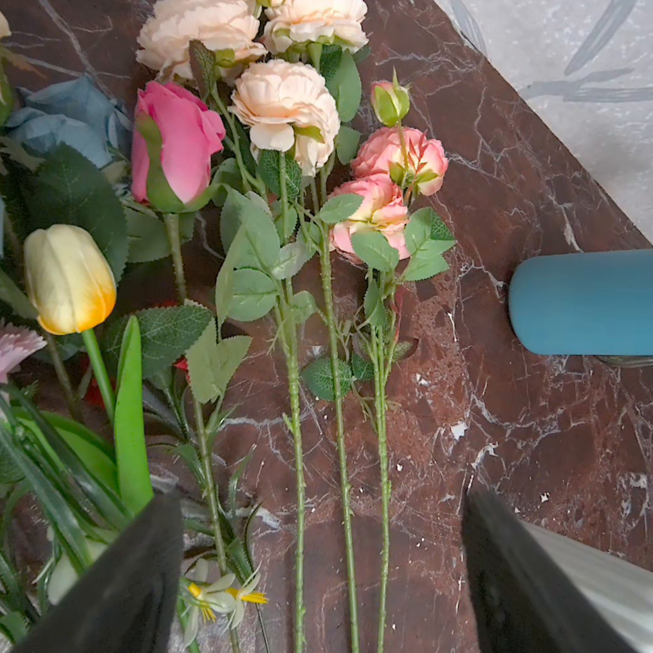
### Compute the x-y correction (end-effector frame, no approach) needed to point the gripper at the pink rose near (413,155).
6.9 centimeters to the right; 1.2 centimeters up

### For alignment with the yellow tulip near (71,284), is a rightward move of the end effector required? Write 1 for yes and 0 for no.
0

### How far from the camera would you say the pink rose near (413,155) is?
33.0 centimeters

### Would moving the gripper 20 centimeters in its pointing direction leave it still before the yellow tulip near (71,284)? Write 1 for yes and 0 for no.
0

